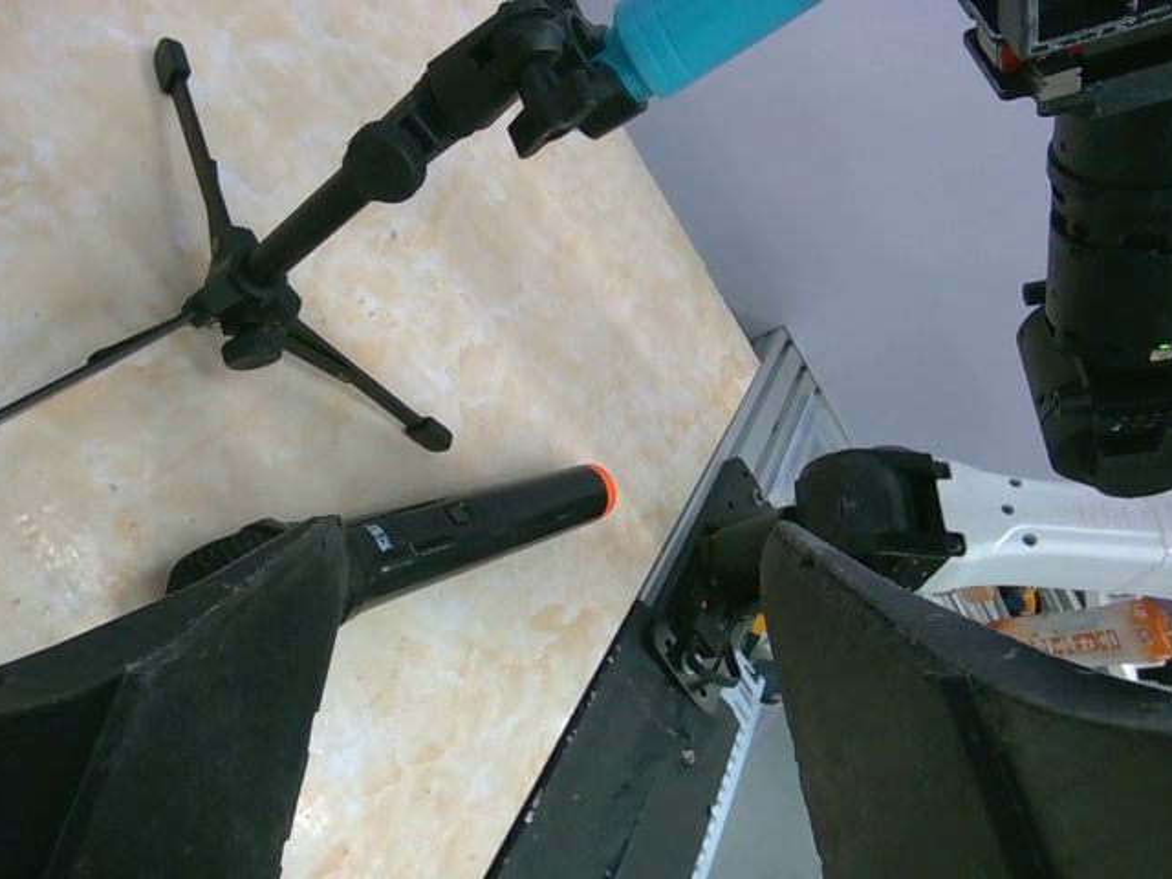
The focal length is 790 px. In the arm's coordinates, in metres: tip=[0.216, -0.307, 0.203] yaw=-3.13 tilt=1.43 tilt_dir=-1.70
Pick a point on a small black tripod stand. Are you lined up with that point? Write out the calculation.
Small black tripod stand: at (524, 55)
Going straight down, the gripper lands at: (157, 685)
Gap right in the picture ≈ -0.010 m, after correcting for the viewing angle (in raw pixels, the point is right of the landing spot)
Gap up in the picture ≈ 0.130 m
Picture right, in the arm's axes = (cos(yaw), sin(yaw)) = (cos(-3.13), sin(-3.13)) = (-1.000, -0.012)
Picture up, in the arm's axes = (-sin(yaw), cos(yaw)) = (0.012, -1.000)
Move = gap right × picture right + gap up × picture up = -0.010 × (-1.000, -0.012) + 0.130 × (0.012, -1.000) = (0.012, -0.130) m
New position = tip + move = (0.216, -0.307) + (0.012, -0.130) = (0.228, -0.437) m
Length of the move = √(0.012² + (-0.130)²) = 0.131 m
Lined up (within 0.02 m)? 0.131 ≥ 0.02, so no
